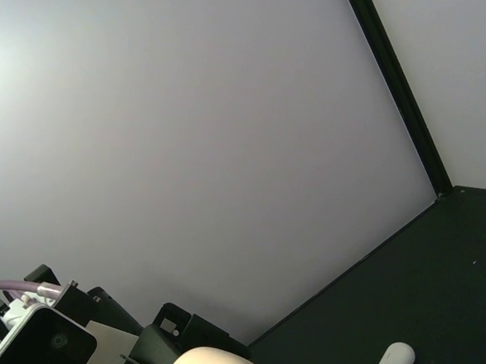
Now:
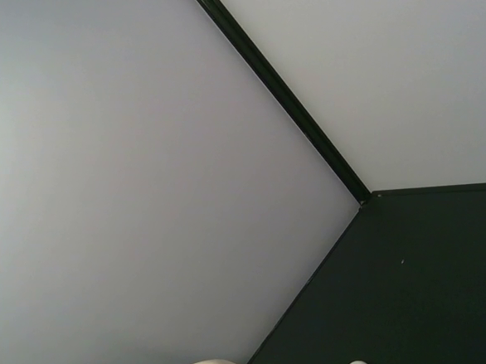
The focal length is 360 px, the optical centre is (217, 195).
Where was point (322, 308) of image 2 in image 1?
[373, 287]
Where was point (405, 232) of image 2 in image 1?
[485, 235]
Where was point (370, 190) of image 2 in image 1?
[453, 184]
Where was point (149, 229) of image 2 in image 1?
[223, 171]
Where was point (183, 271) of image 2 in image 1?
[246, 219]
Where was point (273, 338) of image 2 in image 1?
[316, 302]
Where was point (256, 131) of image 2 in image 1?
[349, 98]
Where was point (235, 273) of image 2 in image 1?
[293, 233]
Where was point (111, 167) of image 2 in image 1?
[201, 104]
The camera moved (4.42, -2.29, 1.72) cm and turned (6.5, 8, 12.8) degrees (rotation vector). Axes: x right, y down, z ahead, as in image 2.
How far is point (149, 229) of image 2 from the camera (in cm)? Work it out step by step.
Same point in image 1: (223, 171)
Lens distortion: small
Without the rotation = (223, 171) rotated by (-6.5, -8, -12.8) degrees = (172, 216)
Shift in x = 172 − 149 = 23 px
Pixels from centre = 172 − 217 = -45 px
Depth = (focal length × move right − pixels from centre × move ahead) ÷ shift = (360 × 4.42 − (-45) × 1.72) ÷ 23 = (1591.2 − (-77.4)) ÷ 23 = 1668.6 ÷ 23 = 72.5 cm
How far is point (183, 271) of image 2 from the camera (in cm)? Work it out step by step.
Same point in image 1: (246, 219)
Lens distortion: small
Without the rotation = (246, 219) rotated by (-6.5, -8, -12.8) degrees = (205, 259)
Shift in x = 205 − 183 = 22 px
Pixels from centre = 205 − 217 = -12 px
Depth = (focal length × move right − pixels from centre × move ahead) ÷ shift = (360 × 4.42 − (-12) × 1.72) ÷ 22 = (1591.2 − (-20.64)) ÷ 22 = 1611.84 ÷ 22 = 73.3 cm
